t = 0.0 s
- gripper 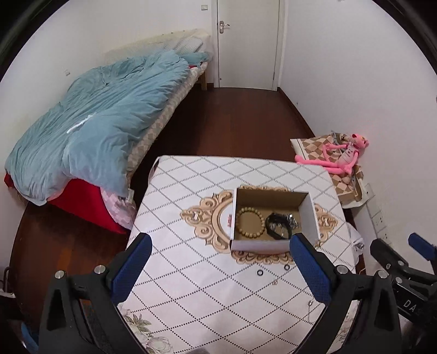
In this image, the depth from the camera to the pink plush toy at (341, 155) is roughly 76 cm.
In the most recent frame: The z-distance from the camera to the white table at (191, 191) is 45 cm.
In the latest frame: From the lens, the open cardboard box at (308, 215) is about 34 cm away.
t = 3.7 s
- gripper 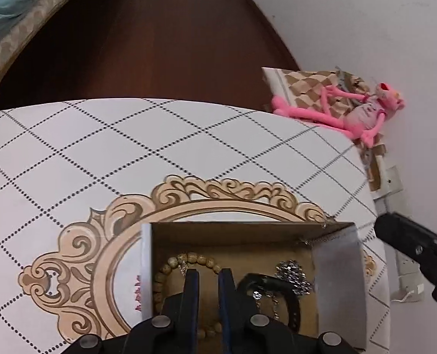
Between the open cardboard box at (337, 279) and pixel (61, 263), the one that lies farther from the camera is the open cardboard box at (337, 279).
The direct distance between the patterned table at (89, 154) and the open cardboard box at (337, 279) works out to 28 cm.
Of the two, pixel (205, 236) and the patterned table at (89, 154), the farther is the patterned table at (89, 154).
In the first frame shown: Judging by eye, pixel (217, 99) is 191 cm from the camera.
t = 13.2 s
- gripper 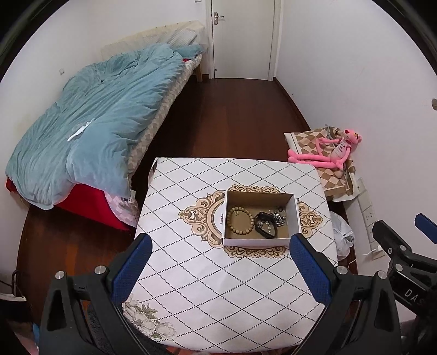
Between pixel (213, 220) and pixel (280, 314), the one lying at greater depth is pixel (213, 220).
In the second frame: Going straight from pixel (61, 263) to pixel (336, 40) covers 119 cm.
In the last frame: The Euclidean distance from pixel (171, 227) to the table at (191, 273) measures 14 cm.
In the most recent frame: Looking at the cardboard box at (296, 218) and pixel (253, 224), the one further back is pixel (253, 224).
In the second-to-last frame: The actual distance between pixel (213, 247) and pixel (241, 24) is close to 165 cm.
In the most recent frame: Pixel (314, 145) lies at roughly 91 cm from the camera.
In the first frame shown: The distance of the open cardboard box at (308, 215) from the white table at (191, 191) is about 30 cm.
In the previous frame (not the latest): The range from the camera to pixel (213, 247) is 21 cm.
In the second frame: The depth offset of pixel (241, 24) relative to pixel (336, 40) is 56 cm.
